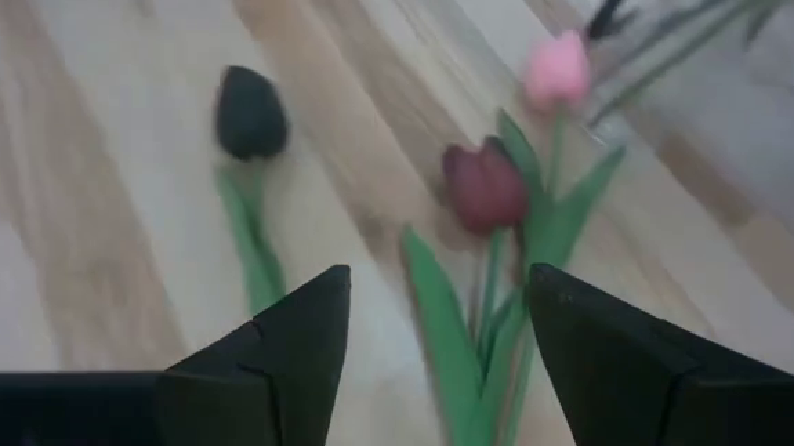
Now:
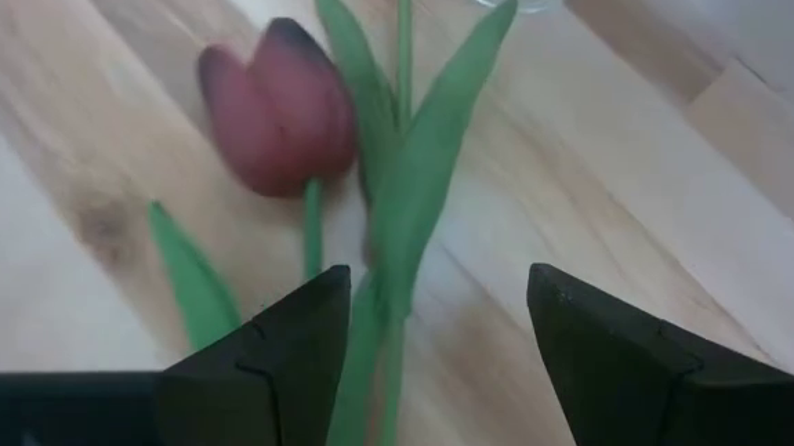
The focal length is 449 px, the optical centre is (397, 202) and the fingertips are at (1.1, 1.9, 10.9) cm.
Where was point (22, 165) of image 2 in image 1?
[333, 188]
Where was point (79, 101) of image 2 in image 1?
[364, 158]
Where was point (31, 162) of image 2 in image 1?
[338, 188]
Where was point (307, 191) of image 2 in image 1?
[493, 234]
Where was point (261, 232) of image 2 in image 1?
[456, 251]
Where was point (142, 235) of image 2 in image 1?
[392, 238]
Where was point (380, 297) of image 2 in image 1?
[522, 303]
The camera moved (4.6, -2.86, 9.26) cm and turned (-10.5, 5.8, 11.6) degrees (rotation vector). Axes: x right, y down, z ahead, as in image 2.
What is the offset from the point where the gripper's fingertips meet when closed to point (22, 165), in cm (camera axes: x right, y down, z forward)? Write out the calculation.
Match in image 1: (333, 188)
Lens distortion: small
Without the rotation = (333, 188) rotated by (10.5, -5.8, -11.6) degrees = (274, 122)
Shift in x = 274 − 22 = 252 px
Pixels from centre = 274 − 397 = -123 px
Depth = (focal length × move right − pixels from centre × move ahead) ÷ shift = (449 × 4.6 − (-123) × 9.26) ÷ 252 = (2065.4 − (-1138.98)) ÷ 252 = 3204.38 ÷ 252 = 12.7 cm
Right of the camera ≈ -10.8 cm
Down from the camera ≈ -1.1 cm
From the fingertips = (right, down, depth) − fingertips = (-10.8, -1.1, 12.7) − (1.1, 1.9, 10.9) = (-11.9, -3.0, 1.8) cm
Between the fingers? no
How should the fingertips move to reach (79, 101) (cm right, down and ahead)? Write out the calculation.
Match in image 1: (364, 158)
Lens distortion: small
Without the rotation = (364, 158) rotated by (10.5, -5.8, -11.6) degrees = (299, 85)
Shift in x = 299 − 79 = 220 px
Pixels from centre = 299 − 397 = -98 px
Depth = (focal length × move right − pixels from centre × move ahead) ÷ shift = (449 × 4.6 − (-98) × 9.26) ÷ 220 = (2065.4 − (-907.48)) ÷ 220 = 2972.88 ÷ 220 = 13.5 cm
Right of the camera ≈ -9.7 cm
Down from the camera ≈ -3.1 cm
From the fingertips = (right, down, depth) − fingertips = (-9.7, -3.1, 13.5) − (1.1, 1.9, 10.9) = (-10.8, -5.0, 2.6) cm
Between the fingers? no
